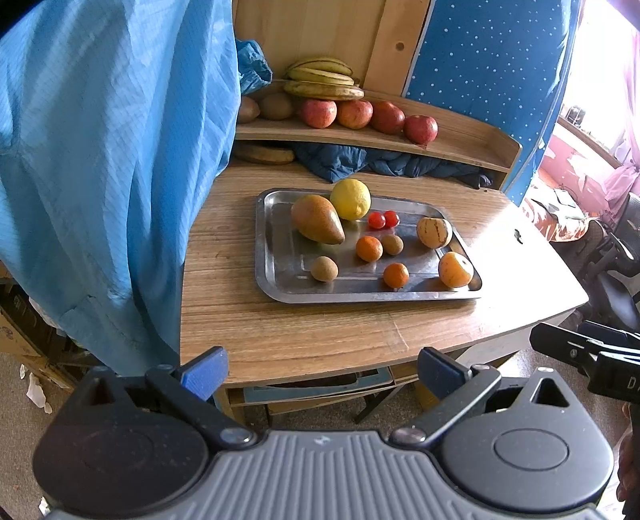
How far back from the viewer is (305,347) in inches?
10.84

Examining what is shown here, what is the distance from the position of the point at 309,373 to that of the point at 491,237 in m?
0.427

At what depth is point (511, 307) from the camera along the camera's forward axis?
37.0 centimetres

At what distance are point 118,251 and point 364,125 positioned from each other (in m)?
0.466

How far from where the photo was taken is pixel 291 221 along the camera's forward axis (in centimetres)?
39.6

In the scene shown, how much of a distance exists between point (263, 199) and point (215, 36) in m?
0.278

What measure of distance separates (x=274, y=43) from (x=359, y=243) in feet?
1.358

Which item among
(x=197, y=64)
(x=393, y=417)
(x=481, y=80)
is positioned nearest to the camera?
(x=197, y=64)

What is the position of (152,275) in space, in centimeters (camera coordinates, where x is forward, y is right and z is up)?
(32.8, -21.6, 0.0)

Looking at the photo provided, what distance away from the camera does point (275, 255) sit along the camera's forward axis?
1.143 ft

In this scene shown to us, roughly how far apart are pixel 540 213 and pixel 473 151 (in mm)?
1227

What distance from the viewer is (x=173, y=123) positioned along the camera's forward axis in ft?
0.900

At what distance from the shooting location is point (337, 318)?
304 mm

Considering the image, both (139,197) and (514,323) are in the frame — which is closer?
(139,197)

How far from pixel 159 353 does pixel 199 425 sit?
42.5 cm

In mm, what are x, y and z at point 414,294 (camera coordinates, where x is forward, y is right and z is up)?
(328, 105, -21)

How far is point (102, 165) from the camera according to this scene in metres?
0.194

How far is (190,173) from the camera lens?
29.3 cm

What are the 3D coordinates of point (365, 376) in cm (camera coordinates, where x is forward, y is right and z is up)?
(40.7, 6.0, -14.6)

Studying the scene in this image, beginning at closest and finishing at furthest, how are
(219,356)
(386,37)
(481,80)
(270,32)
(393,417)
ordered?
(219,356), (270,32), (386,37), (481,80), (393,417)

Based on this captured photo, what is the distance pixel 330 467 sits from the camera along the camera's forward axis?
50 mm

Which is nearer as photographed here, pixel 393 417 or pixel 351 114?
pixel 351 114

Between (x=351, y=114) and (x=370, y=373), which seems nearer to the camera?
(x=370, y=373)
